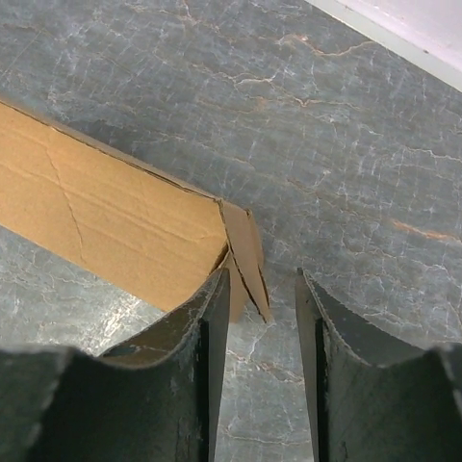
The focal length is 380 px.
<question>How far is the box near [149, 233] laterally from where the fingertips are? Report lengths in centimetres. Reply in plain English.</question>
<answer>Best guess: 5.4 cm to the left.</answer>
<question>How far forward must the end effector still travel before its fingertips come level with the box near [149, 233]? Report lengths in centimetres. Reply in plain English.</question>
<answer>Roughly 3.5 cm ahead of the tips.</answer>
